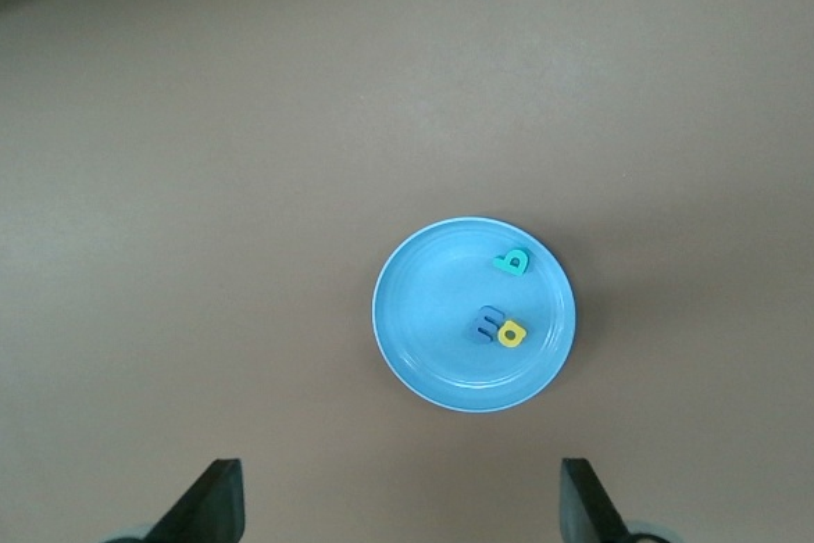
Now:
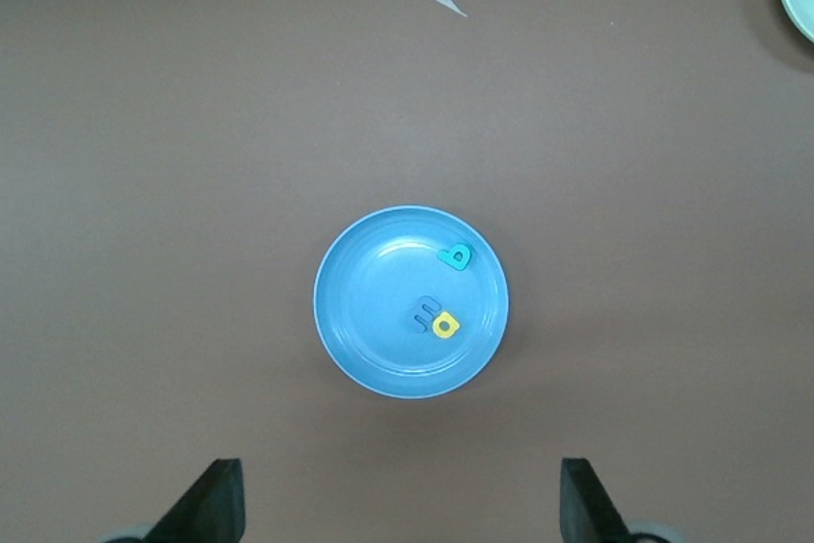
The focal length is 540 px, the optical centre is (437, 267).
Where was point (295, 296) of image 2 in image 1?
[355, 320]
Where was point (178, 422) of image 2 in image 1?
[267, 448]
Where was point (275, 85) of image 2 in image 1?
[301, 109]
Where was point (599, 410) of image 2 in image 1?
[688, 404]
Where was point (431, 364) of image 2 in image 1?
[501, 374]
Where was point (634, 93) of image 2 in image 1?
[696, 50]
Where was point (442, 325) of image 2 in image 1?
[508, 334]
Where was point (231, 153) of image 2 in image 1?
[270, 186]
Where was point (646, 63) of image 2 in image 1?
[708, 10]
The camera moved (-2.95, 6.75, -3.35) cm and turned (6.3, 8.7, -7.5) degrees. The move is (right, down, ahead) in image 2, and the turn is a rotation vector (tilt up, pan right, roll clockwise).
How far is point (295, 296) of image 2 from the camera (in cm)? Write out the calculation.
In image 1: (355, 320)
Lens distortion: small
With the camera's turn undone = (355, 320) rotated by (-6.3, -8.7, 7.5) degrees = (256, 366)
Shift in y = 366 - 296 = 70 px
Pixels from centre = 366 - 267 = 99 px
Depth = (focal length · move down - pixels from centre · move ahead) / shift = (540 · 6.75 - 99 · (-3.35)) / 70 = (3645 - (-331.65)) / 70 = 3976.65 / 70 = 56.8 cm
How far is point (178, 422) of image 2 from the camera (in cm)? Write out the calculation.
In image 1: (267, 448)
Lens distortion: small
With the camera's turn undone = (267, 448) rotated by (-6.3, -8.7, 7.5) degrees = (132, 499)
Shift in y = 499 - 422 = 77 px
Pixels from centre = 499 - 267 = 232 px
Depth = (focal length · move down - pixels from centre · move ahead) / shift = (540 · 6.75 - 232 · (-3.35)) / 77 = (3645 - (-777.2)) / 77 = 4422.2 / 77 = 57.4 cm
